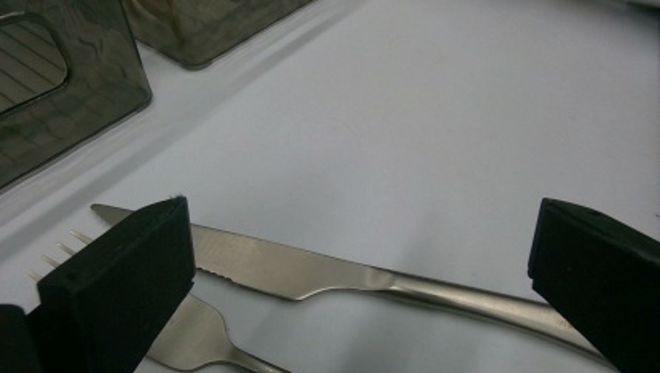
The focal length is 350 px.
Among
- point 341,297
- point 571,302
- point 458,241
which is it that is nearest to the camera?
point 571,302

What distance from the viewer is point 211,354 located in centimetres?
11.9

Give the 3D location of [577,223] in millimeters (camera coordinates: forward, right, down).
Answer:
(72, 52, 8)

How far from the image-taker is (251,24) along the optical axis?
22.8 centimetres

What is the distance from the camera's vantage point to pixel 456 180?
0.182 m

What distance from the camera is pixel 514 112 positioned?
223 mm

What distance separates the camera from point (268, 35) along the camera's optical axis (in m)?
0.244

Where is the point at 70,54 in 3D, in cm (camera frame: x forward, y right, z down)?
(14.3, -10.8, -5.5)

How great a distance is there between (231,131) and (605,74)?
0.282 metres

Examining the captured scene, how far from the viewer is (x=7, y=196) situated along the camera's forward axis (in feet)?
0.484

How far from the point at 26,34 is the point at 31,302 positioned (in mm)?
98

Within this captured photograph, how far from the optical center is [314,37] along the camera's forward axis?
0.250m

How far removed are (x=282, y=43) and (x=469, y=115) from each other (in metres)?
0.134

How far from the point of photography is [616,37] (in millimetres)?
304

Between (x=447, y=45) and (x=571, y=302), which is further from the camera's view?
(x=447, y=45)

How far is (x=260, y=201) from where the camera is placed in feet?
0.527

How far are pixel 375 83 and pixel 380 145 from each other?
56 millimetres

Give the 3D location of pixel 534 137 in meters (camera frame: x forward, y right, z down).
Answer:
(0.210, 0.125, -0.030)

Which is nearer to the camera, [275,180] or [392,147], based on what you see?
[275,180]

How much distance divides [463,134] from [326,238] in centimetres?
11.0

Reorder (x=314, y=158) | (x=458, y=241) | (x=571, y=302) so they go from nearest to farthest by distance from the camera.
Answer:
(x=571, y=302) < (x=458, y=241) < (x=314, y=158)

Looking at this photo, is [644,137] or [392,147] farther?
[644,137]

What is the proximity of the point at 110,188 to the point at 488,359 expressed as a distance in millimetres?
173
